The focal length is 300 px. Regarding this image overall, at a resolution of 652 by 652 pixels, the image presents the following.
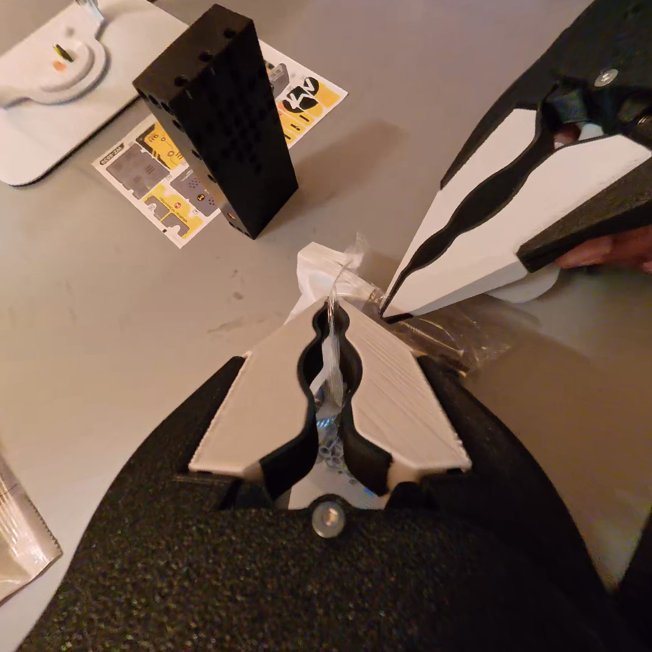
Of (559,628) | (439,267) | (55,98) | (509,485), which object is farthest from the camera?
(55,98)

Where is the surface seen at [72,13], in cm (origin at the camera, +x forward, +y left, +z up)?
(31.8, 26.1, 32.4)

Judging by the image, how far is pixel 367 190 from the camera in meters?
0.227

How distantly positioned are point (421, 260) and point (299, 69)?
248 millimetres

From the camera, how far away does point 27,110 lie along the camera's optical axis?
29.0 centimetres

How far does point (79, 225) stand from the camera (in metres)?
0.250

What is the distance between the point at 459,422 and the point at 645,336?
0.189 meters

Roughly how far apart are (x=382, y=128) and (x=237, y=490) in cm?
27.2

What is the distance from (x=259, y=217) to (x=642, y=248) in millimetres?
204

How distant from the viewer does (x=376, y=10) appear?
0.279 m

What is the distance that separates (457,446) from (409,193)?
20.2 centimetres

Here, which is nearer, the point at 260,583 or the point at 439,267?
the point at 260,583

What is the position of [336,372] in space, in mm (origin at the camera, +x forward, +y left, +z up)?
(157, -6, -24)

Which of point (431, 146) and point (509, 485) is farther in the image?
point (431, 146)

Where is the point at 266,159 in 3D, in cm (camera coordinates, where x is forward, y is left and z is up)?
(19.0, 3.7, 10.5)

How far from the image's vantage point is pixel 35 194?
265 millimetres

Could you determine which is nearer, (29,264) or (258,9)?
(29,264)

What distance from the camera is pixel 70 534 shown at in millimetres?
184

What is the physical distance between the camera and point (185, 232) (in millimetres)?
236

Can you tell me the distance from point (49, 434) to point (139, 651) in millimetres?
232

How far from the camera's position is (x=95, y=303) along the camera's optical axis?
0.227m

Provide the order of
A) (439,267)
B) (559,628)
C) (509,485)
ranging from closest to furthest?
(559,628), (509,485), (439,267)

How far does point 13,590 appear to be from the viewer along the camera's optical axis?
17.3 centimetres
